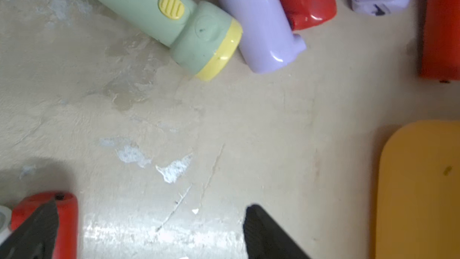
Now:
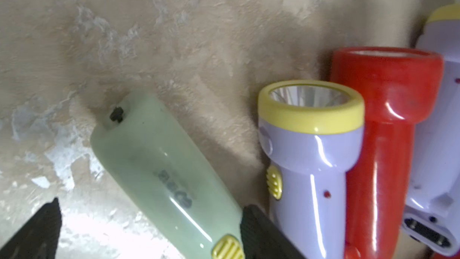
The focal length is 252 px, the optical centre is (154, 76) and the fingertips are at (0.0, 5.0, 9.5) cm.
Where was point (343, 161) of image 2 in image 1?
out of view
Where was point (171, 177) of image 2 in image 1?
out of view
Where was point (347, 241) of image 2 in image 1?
[289, 8]
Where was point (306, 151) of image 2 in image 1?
out of view
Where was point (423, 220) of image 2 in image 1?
out of view
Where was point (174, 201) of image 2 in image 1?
out of view
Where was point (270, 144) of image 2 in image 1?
out of view
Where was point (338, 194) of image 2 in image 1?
out of view
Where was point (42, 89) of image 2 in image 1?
out of view
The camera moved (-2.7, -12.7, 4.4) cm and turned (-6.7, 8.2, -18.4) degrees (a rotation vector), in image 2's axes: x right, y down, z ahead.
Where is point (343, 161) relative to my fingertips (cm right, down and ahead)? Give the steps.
Same point in image 1: out of view, so can't triangulate
Estimated depth ≈ 11.7 cm
Right of the camera ≈ 8.8 cm
Down from the camera ≈ 3.7 cm
Offset = (right, down, depth) - fingertips = (8.8, 3.7, 11.7) - (0.0, 5.0, 9.5) = (8.8, -1.3, 2.2) cm
Between the fingers? no
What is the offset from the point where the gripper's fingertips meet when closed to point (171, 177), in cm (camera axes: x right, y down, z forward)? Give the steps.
Same point in image 1: out of view, so can't triangulate
Estimated depth ≈ 9.7 cm
Right of the camera ≈ 0.7 cm
Down from the camera ≈ 3.6 cm
Offset = (right, down, depth) - fingertips = (0.7, 3.6, 9.7) - (0.0, 5.0, 9.5) = (0.7, -1.4, 0.2) cm
Between the fingers? maybe
